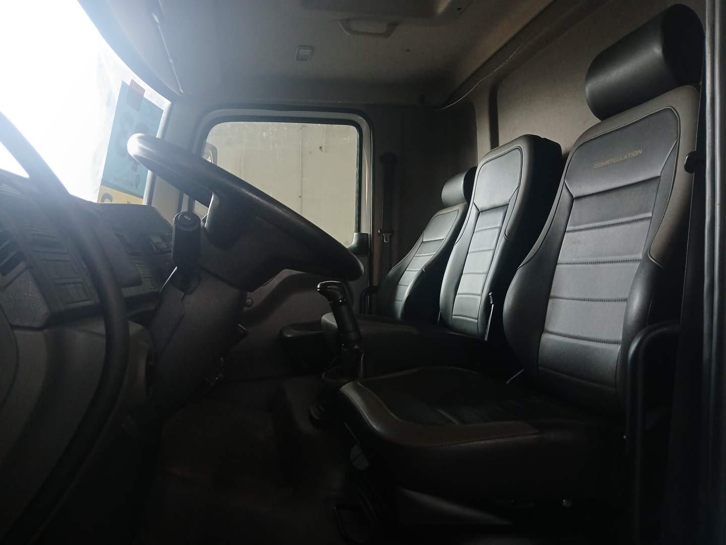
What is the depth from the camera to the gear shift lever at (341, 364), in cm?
137.5
